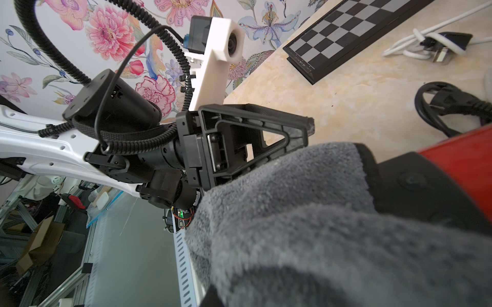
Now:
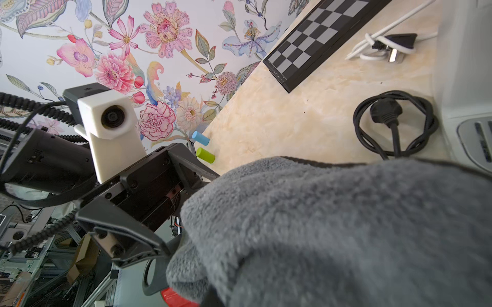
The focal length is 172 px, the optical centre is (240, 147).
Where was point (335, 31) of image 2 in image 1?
[372, 25]
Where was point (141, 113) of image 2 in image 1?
[136, 86]
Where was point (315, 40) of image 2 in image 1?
[348, 31]
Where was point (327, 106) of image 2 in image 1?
[360, 101]
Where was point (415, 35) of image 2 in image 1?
[470, 36]
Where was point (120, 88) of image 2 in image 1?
[115, 52]
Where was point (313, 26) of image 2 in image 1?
[344, 17]
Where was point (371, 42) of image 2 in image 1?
[421, 38]
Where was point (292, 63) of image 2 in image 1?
[320, 52]
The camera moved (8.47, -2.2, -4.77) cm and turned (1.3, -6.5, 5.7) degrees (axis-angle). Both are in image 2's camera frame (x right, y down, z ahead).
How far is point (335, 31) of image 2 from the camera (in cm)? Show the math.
In image 1: (372, 25)
Lens distortion: small, but non-square pixels can throw off triangulation
Depth ≈ 39.3 cm
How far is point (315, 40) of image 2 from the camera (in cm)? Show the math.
In image 1: (348, 31)
Lens distortion: small, but non-square pixels can throw off triangulation
Depth ≈ 42.7 cm
